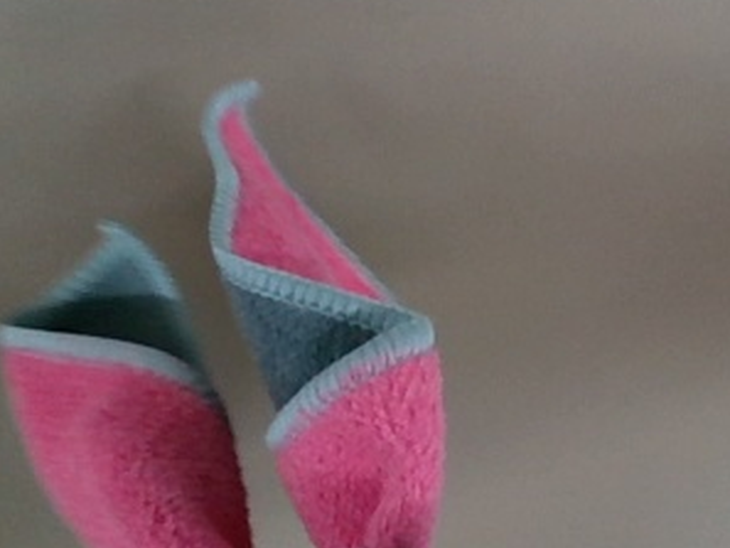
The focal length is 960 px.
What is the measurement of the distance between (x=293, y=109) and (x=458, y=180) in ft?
0.280

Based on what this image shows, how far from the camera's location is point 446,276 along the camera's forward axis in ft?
1.528

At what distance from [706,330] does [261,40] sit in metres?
0.289

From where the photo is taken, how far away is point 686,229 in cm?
48.6

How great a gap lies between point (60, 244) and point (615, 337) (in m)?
0.282

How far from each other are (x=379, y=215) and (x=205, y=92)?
0.097 meters

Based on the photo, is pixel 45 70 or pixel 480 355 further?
pixel 480 355

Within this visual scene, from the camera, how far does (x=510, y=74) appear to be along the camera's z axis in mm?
432

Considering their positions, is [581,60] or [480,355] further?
[480,355]

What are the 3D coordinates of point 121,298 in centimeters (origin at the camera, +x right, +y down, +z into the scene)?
(-6.5, 0.6, 26.2)

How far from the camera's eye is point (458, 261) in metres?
0.464

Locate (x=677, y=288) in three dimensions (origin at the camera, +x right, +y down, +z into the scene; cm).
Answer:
(16.7, 0.8, 50.0)

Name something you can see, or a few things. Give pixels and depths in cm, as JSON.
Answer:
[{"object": "cloth", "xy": [345, 389], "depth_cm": 16.2}]

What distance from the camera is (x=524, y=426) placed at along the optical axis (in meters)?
0.514

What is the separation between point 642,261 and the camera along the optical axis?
488mm

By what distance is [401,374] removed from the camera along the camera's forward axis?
0.162 metres

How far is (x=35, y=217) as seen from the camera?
411 mm

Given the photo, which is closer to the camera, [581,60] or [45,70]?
[45,70]
